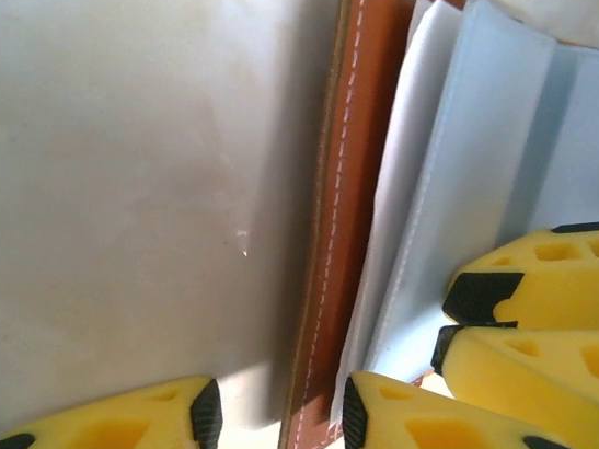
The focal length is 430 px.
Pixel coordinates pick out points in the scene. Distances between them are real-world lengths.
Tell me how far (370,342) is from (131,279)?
0.192 ft

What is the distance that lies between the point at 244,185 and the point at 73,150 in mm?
30

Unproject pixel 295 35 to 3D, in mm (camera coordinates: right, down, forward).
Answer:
(-1, -33, 75)

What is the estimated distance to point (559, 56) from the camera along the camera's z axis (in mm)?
123

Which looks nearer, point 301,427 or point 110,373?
point 110,373

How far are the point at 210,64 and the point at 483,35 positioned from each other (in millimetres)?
59

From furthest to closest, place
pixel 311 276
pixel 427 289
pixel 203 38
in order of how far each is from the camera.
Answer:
pixel 427 289 → pixel 311 276 → pixel 203 38

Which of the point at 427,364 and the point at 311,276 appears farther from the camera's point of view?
the point at 427,364

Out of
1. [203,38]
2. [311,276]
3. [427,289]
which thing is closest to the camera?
[203,38]

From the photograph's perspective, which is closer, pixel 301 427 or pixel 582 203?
pixel 301 427

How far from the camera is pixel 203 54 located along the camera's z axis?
6.6 cm

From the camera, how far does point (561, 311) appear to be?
0.375 ft

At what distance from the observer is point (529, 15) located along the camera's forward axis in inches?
4.60

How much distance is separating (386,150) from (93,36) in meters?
0.06

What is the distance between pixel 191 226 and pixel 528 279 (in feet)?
0.29

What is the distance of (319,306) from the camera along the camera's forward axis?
90 mm

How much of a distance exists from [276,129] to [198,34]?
0.070 feet

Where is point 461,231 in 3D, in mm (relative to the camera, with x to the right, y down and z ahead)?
(43, 2, 116)

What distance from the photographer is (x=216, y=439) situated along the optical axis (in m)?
0.09

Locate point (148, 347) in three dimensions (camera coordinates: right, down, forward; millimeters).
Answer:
(-28, 23, 77)

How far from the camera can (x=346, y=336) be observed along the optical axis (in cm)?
10.0

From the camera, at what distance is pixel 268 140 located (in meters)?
0.08

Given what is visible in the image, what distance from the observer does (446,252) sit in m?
0.11
